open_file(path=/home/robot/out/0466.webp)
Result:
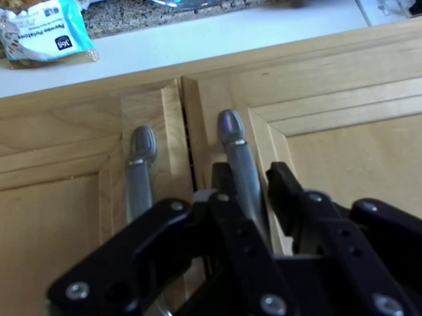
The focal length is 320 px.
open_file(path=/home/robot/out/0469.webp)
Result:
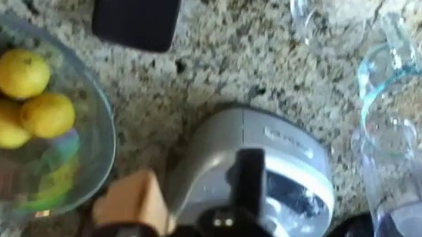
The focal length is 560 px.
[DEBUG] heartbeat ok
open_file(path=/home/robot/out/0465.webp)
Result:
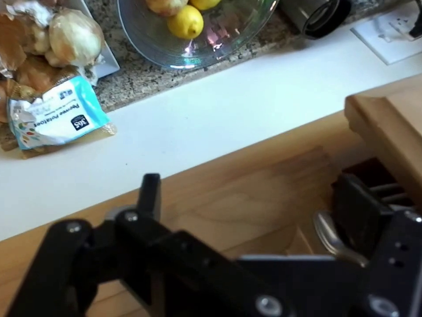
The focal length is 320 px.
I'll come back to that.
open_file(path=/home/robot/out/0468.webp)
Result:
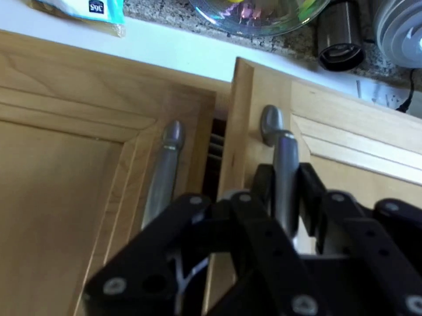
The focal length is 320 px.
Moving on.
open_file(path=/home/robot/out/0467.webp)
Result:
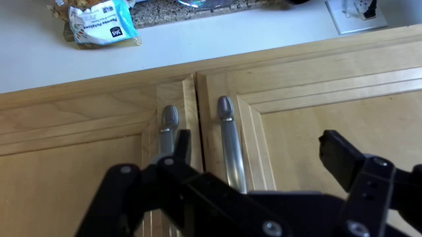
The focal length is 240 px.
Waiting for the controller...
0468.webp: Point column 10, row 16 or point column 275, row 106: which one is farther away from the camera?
point column 10, row 16
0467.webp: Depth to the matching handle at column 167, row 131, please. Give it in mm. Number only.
204
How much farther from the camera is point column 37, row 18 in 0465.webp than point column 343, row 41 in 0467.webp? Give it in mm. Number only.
254
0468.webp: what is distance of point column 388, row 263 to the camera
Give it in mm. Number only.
81
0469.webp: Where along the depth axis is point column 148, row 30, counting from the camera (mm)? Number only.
695
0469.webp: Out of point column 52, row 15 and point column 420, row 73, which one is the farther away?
point column 52, row 15
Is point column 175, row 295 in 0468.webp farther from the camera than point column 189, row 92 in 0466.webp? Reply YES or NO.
NO.
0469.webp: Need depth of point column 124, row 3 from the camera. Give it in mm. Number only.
678
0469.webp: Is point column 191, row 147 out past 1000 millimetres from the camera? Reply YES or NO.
NO.
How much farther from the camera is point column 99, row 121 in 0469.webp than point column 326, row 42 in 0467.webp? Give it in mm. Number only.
444
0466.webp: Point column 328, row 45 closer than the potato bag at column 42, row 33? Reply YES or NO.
YES.
